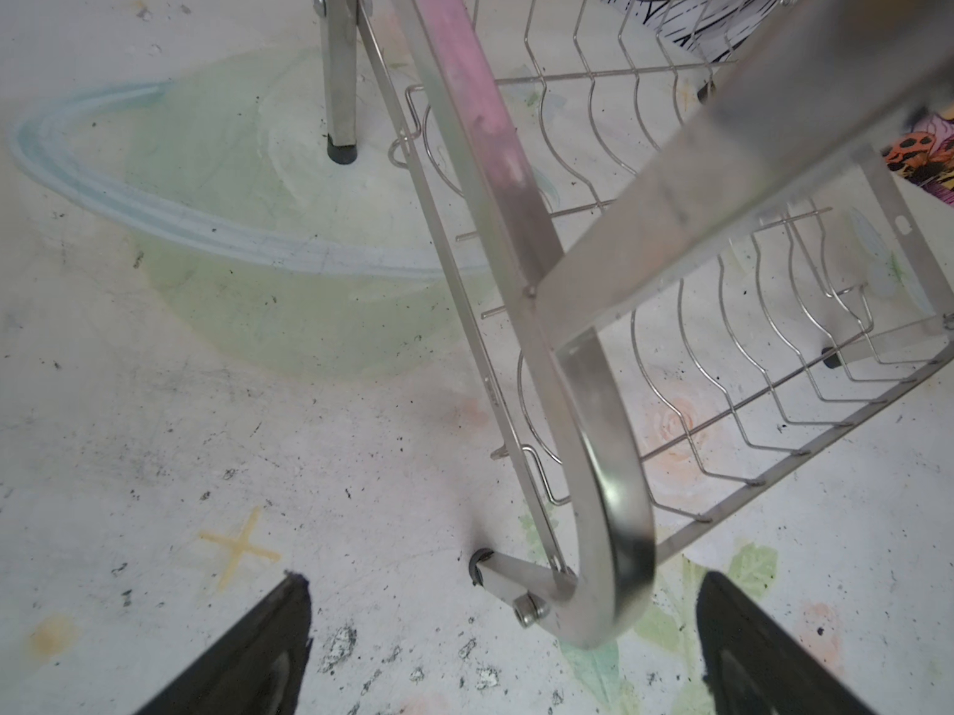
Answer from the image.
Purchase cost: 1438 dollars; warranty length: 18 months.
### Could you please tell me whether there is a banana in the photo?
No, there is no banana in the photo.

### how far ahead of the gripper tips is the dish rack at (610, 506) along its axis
Approx. 0.8 cm.

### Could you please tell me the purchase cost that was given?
1438 dollars

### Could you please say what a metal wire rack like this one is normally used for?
Holding and drying dishes.

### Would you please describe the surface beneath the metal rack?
It is a whitish, scuffed surface with faded coloured markings and dark specks.

